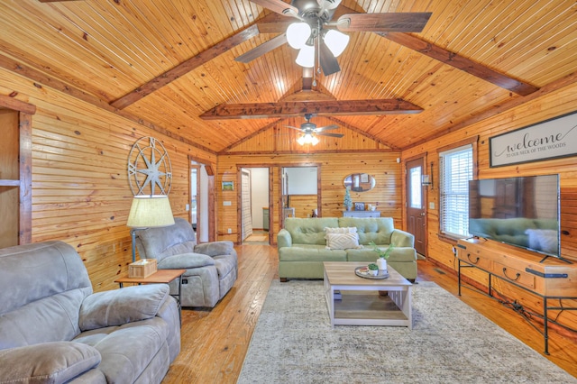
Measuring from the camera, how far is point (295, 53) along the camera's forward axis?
3.71 m

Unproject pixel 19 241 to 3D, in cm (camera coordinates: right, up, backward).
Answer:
(-226, -41, -208)

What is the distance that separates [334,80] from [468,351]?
4.10 meters

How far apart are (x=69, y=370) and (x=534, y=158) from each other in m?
4.25

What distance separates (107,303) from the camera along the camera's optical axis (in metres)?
1.81

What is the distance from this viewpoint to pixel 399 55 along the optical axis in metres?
3.09

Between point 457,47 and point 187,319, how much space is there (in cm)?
411

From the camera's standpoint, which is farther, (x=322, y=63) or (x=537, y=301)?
(x=537, y=301)

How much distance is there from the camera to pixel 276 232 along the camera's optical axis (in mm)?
6762

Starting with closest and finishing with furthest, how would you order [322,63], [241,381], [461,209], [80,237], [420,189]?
[241,381] < [322,63] < [80,237] < [461,209] < [420,189]

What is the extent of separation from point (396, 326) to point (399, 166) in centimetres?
479

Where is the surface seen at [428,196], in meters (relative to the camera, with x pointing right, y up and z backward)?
(2.85, -0.10, -5.03)

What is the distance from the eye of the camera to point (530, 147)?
2812 millimetres

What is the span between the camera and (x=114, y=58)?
2436mm

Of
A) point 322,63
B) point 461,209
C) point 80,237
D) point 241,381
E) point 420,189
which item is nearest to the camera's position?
point 241,381

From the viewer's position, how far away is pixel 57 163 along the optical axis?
7.94ft

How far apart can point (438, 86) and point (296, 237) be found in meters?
3.18

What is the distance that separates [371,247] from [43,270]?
13.1ft

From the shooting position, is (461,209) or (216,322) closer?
(216,322)

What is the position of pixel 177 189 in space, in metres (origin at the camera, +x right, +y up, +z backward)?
(-2.10, 0.04, -4.67)

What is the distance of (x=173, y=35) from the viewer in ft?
8.12

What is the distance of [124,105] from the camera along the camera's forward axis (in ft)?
10.2
